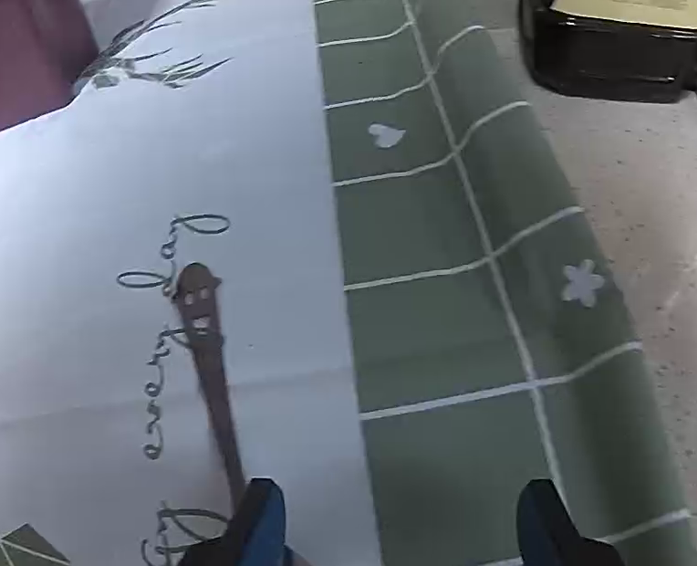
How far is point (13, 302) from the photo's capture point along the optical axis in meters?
0.204

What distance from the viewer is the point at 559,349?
150 mm

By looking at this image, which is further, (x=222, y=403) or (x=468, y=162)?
(x=468, y=162)

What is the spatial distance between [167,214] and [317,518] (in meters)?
0.133

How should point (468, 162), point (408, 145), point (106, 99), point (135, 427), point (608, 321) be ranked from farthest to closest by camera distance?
point (106, 99) → point (408, 145) → point (468, 162) → point (135, 427) → point (608, 321)

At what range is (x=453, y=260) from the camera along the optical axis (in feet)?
0.593

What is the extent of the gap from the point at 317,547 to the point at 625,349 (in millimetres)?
99

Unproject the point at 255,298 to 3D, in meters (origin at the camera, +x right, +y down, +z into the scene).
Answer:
(-0.031, 0.005, 0.186)

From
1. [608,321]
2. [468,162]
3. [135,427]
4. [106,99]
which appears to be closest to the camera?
[608,321]

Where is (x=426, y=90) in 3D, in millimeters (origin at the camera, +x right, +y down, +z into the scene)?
(31, -82, 227)

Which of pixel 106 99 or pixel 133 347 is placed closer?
pixel 133 347

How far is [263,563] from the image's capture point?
3.75 inches

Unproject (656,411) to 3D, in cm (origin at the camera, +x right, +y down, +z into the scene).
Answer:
(7.8, 3.1, 12.5)

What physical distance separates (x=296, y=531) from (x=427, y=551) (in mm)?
36

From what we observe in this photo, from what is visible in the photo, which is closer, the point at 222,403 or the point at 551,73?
the point at 222,403

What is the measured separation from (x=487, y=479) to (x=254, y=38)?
0.246 metres

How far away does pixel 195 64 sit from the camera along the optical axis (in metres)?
0.273

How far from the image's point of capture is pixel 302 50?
26.4cm

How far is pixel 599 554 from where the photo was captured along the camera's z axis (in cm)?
8.0

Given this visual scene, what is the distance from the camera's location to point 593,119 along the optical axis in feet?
0.721

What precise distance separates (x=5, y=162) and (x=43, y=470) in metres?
0.183

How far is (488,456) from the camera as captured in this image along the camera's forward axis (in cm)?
14.1

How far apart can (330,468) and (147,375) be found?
0.230 ft
